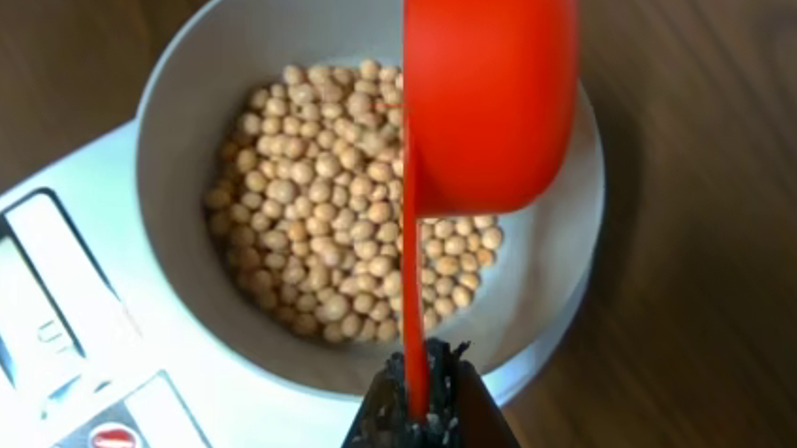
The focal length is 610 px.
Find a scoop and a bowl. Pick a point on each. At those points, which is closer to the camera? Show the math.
Scoop: pixel (492, 0), depth: about 10.4 cm
Bowl: pixel (311, 12), depth: about 18.1 cm
Comparison: 10.4 < 18.1
Answer: scoop
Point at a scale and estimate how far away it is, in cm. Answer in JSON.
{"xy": [140, 439], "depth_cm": 18.9}
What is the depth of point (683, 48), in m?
0.278
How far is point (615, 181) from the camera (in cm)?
25.6
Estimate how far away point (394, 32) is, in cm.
19.3
